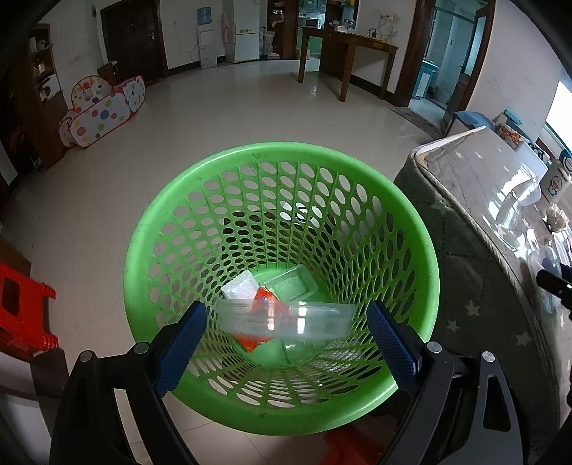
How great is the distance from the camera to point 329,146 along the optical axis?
135.4cm

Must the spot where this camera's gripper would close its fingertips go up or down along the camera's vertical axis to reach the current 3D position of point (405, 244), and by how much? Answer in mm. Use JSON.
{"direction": "up", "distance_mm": 34}

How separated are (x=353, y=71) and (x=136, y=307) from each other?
3.35 metres

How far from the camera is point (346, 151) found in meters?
1.34

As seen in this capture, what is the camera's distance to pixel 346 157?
224 mm

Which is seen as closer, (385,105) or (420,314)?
(420,314)

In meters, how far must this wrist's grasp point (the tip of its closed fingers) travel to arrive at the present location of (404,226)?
0.14

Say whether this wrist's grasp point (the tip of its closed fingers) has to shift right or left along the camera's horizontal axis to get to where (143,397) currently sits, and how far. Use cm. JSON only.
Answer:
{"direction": "left", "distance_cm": 4.1}

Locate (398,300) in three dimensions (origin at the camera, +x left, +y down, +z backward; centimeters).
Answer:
(-10.6, 5.3, -18.5)

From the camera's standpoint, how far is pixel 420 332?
128mm

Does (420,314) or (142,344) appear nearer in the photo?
(142,344)

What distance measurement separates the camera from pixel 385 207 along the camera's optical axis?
0.692 ft

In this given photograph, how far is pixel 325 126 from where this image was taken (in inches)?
59.72

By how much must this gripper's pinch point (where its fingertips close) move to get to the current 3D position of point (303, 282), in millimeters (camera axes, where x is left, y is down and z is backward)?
(-32, 33, -258)

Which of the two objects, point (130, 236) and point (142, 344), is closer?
point (142, 344)

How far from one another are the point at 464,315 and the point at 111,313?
1.09 meters

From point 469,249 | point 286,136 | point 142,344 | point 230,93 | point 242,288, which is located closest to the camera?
point 142,344

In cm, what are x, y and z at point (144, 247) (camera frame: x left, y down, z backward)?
(11.8, 0.3, -15.9)

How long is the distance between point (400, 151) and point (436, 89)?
2.99 meters

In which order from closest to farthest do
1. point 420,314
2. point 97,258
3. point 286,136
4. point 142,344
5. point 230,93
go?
point 142,344
point 420,314
point 97,258
point 286,136
point 230,93

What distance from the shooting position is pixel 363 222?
9.68 inches

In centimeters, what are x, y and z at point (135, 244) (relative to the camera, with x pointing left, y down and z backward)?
(12.4, 0.0, -15.2)

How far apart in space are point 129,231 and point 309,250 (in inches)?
39.65

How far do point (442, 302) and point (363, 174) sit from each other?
0.603 ft

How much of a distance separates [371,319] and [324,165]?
0.18 metres

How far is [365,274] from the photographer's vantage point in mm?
266

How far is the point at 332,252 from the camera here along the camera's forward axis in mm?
321
